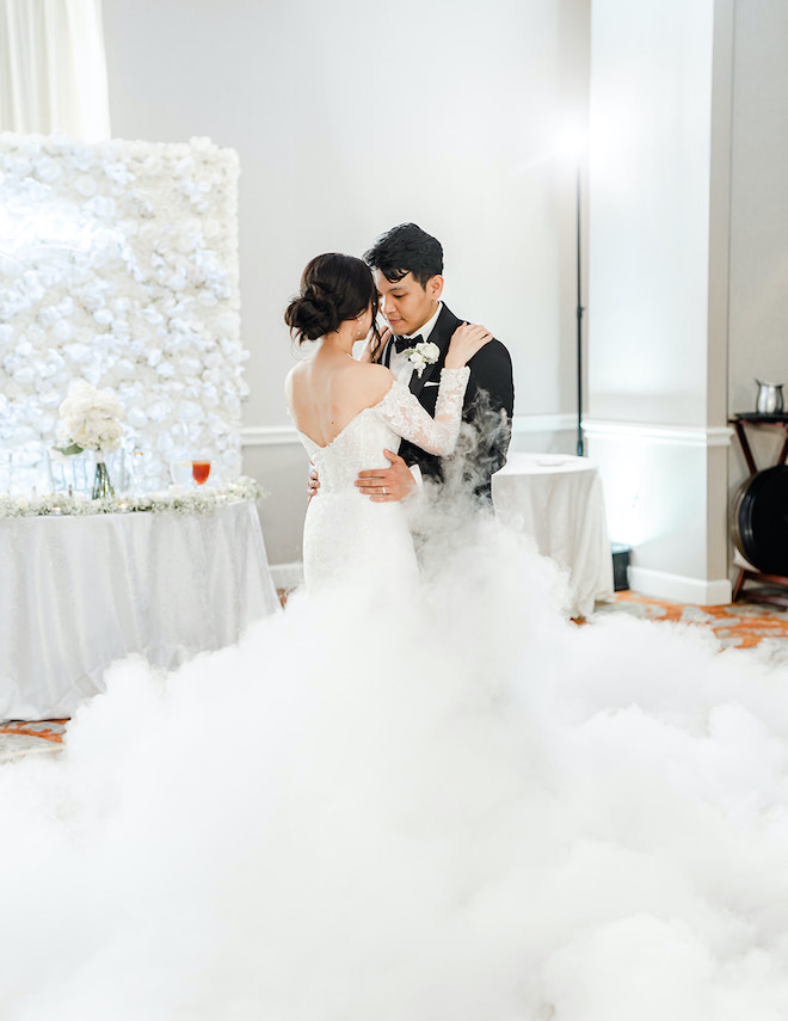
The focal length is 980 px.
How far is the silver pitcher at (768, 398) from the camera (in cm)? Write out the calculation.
Endpoints: (769, 381), (769, 415)
True size: about 17.8 cm
Apparent size = 415 - 381 = 34 px
Depth = focal length * true size / apparent size = 980 * 17.8 / 34 = 513.1 cm
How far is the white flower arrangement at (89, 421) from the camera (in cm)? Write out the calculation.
Endpoints: (79, 379), (79, 452)
True size: about 29.8 cm
Apparent size = 452 - 379 = 73 px
Depth = focal length * true size / apparent size = 980 * 29.8 / 73 = 400.1 cm
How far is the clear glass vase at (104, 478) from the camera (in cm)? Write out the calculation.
Endpoints: (99, 461), (103, 498)
True size: about 15.7 cm
Apparent size = sqrt((103 - 99)^2 + (498 - 461)^2) = 37 px
Depth = focal length * true size / apparent size = 980 * 15.7 / 37 = 415.8 cm
